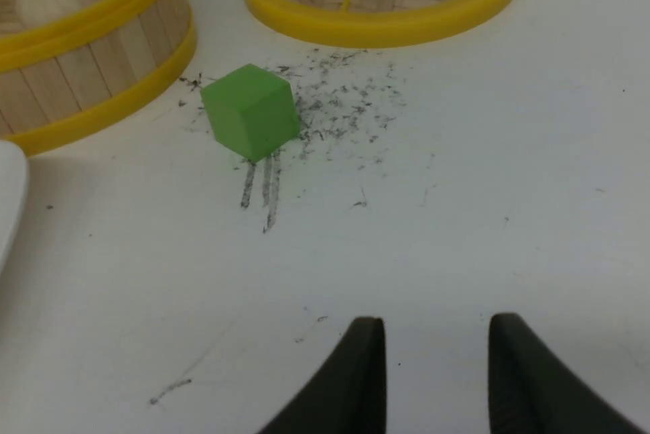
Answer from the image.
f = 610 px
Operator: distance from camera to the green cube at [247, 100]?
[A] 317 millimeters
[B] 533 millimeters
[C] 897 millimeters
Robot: [A] 317 millimeters
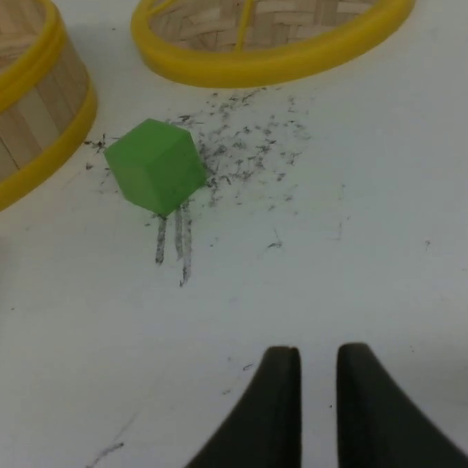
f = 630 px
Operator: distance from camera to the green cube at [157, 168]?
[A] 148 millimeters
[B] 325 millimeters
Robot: [B] 325 millimeters
